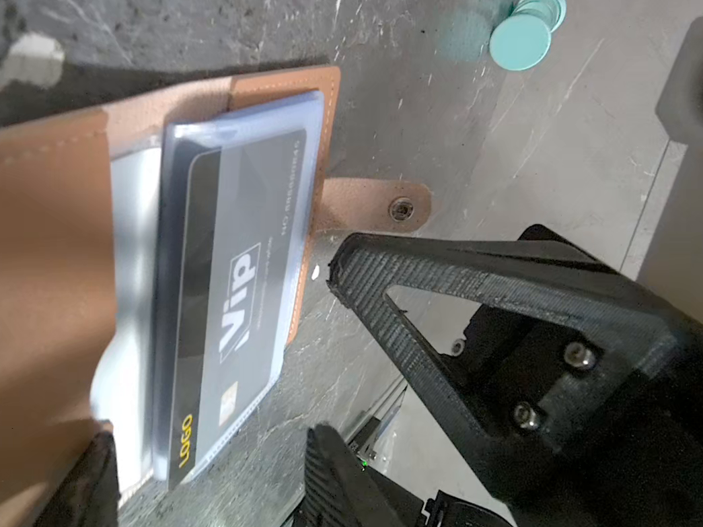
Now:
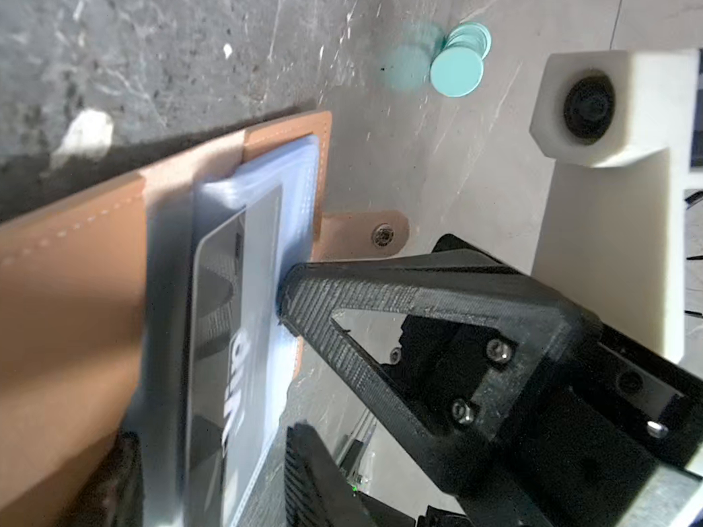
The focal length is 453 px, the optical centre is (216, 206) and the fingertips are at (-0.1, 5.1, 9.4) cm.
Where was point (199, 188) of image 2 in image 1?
[171, 132]
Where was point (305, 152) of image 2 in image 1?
[307, 108]
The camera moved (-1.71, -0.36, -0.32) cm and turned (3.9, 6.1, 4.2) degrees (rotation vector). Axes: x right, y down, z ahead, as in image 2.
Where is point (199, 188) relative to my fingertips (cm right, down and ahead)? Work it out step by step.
In image 1: (171, 132)
Lens distortion: small
With the camera's turn undone = (171, 132) rotated by (-3.9, -6.1, -4.2) degrees = (118, 168)
Disparity in x = 118 − 199 = -81 px
Pixels from centre = 118 − 216 = -98 px
Depth = (focal length × move right − pixels from centre × move ahead) / disparity = (453 × (-1.71) − (-98) × (-0.32)) / (-81) = (-774.63 − 31.36) / (-81) = -805.99 / (-81) = 10.0 cm
Right of the camera = (x − centre x) × depth / focal length = (199 − 216) × 10.0 / 453 = -0.4 cm
Down from the camera = (y − centre y) × depth / focal length = (188 − 206) × 10.0 / 453 = -0.4 cm
Offset = (right, down, depth) − fingertips = (-0.4, -0.4, 10.0) − (-0.1, 5.1, 9.4) = (-0.3, -5.5, 0.6) cm
Would the fingertips close on that exact spot? no
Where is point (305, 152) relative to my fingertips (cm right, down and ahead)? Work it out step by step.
In image 1: (307, 108)
Lens distortion: small
With the camera's turn undone = (307, 108) rotated by (-3.9, -6.1, -4.2) degrees = (251, 137)
Disparity in x = 251 − 305 = -54 px
Pixels from centre = 251 − 216 = 35 px
Depth = (focal length × move right − pixels from centre × move ahead) / disparity = (453 × (-1.71) − 35 × (-0.32)) / (-54) = (-774.63 − (-11.2)) / (-54) = -763.43 / (-54) = 14.1 cm
Right of the camera = (x − centre x) × depth / focal length = (305 − 216) × 14.1 / 453 = 2.8 cm
Down from the camera = (y − centre y) × depth / focal length = (152 − 206) × 14.1 / 453 = -1.7 cm
Offset = (right, down, depth) − fingertips = (2.8, -1.7, 14.1) − (-0.1, 5.1, 9.4) = (2.9, -6.8, 4.7) cm
Would the fingertips close on that exact spot? no
